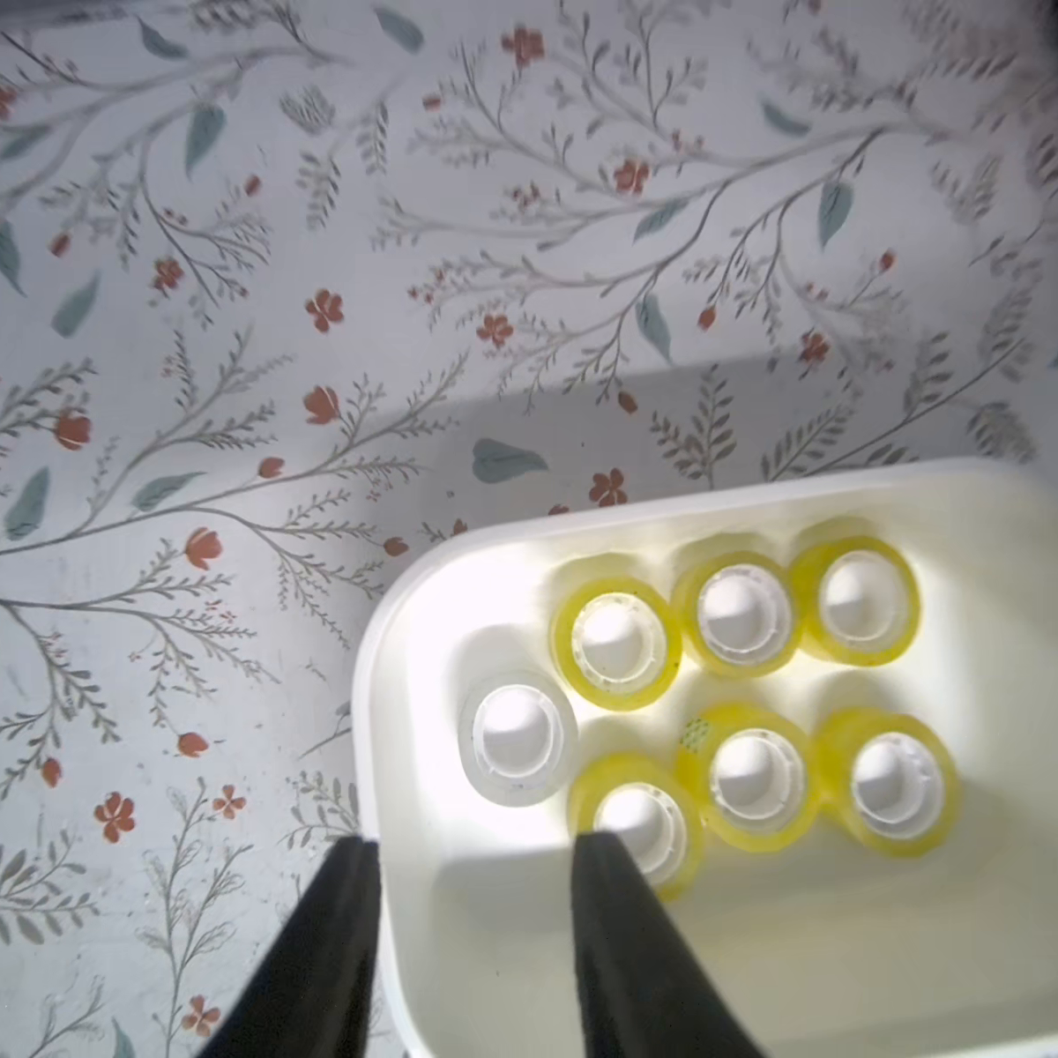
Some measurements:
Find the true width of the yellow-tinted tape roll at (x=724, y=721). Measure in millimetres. 49 mm.
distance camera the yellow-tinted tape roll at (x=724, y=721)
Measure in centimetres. 23.0 cm.
